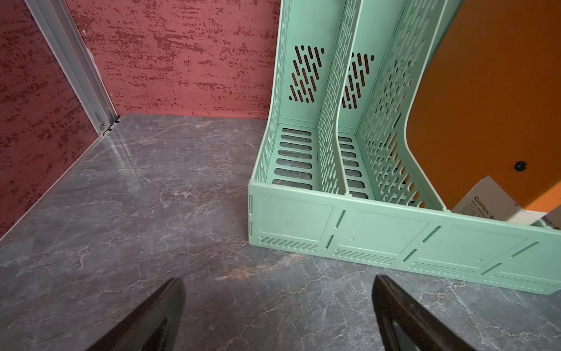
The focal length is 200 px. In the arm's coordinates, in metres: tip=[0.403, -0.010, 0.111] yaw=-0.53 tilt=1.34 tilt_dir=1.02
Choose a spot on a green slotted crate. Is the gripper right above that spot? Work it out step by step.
Green slotted crate: pixel (343, 199)
Spot straight below the gripper: (266, 342)
Offset right in the image ≈ 0.054 m
Offset up in the image ≈ 0.069 m
Image right, in the arm's axes = (cos(yaw), sin(yaw)) = (cos(-0.53), sin(-0.53)) = (0.863, -0.506)
Image up, in the arm's axes = (-sin(yaw), cos(yaw)) = (0.506, 0.863)
Move = offset right * image right + offset up * image up = 0.054 * (0.863, -0.506) + 0.069 * (0.506, 0.863) = (0.082, 0.032) m
New position = tip + move = (0.403, -0.010) + (0.082, 0.032) = (0.485, 0.022) m
Distance to move = sqrt(0.082^2 + 0.032^2) = 0.088 m
Lined up (within 0.02 m)? 0.088 >= 0.02, so no
